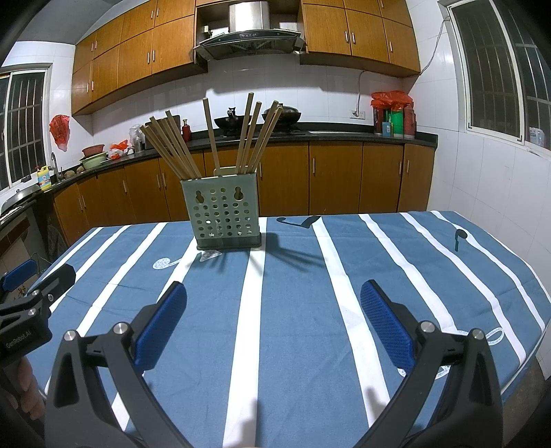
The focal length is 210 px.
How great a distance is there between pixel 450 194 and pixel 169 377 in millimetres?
1944

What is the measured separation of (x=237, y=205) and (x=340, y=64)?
78.13 inches

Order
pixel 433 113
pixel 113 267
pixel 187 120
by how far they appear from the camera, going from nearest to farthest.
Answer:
pixel 113 267 → pixel 433 113 → pixel 187 120

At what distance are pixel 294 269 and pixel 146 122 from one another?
7.511 ft

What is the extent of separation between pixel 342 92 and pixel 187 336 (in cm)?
218.5

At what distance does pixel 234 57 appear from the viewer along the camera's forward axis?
1.531 metres

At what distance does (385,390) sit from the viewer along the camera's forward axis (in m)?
0.140

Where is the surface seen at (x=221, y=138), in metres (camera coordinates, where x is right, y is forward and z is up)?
(-0.410, 1.533, 0.679)

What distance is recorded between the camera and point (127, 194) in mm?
1516

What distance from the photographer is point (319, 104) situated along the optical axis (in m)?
1.751

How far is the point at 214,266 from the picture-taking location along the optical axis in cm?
35.3

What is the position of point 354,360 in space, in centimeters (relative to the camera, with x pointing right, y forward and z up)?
(8.7, 18.2, -14.6)

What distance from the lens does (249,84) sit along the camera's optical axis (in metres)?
1.663

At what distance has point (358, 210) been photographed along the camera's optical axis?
1.624 meters

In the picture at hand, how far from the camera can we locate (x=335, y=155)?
1431 millimetres

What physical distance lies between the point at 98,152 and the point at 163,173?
46.21 inches

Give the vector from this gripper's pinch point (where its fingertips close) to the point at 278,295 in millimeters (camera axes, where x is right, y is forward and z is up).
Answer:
(6, 157, -63)

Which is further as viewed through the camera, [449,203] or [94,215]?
[94,215]

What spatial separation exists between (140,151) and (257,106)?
6.894 ft

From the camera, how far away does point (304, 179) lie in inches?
59.49

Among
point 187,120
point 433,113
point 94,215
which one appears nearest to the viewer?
point 433,113

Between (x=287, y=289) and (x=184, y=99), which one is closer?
(x=287, y=289)

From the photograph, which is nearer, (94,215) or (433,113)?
(433,113)

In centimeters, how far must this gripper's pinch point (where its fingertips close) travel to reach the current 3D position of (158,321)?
7.6

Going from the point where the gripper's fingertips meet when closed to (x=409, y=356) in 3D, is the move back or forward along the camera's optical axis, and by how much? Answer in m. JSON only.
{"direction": "back", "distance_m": 0.077}

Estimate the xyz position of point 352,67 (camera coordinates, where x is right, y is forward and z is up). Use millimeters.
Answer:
(768, 1529, 1528)

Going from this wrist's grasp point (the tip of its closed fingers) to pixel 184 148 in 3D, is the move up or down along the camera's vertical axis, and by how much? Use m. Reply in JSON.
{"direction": "up", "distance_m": 0.154}
